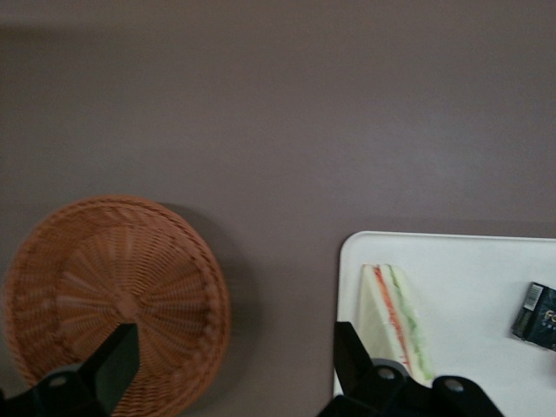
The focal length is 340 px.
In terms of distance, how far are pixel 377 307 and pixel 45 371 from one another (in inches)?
17.18

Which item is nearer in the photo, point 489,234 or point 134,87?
point 489,234

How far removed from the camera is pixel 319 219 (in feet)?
1.485

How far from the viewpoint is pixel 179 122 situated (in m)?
0.462

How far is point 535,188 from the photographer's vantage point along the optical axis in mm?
432

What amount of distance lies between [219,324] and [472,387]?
0.352 m

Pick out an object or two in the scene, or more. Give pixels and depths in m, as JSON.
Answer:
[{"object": "cream tray", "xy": [473, 265], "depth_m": 0.437}, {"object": "triangular white-bread sandwich", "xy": [395, 322], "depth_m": 0.389}, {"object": "reddish-brown wicker basket", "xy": [131, 287], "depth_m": 0.458}, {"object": "small black packet", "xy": [538, 315], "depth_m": 0.406}]

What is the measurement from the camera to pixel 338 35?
1.461ft

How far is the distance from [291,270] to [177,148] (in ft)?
0.749

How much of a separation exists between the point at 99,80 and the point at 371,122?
380 millimetres

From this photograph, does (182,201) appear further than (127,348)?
Yes

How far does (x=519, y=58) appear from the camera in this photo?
1.411 feet

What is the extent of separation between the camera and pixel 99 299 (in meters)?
0.464

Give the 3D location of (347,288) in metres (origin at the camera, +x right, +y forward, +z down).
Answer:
(0.090, 0.449, 0.101)

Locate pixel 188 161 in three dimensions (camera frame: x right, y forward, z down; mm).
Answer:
(-125, 462, -71)

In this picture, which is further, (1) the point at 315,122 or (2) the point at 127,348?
(1) the point at 315,122

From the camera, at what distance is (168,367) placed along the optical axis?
0.455 m

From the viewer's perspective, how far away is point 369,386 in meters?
0.099
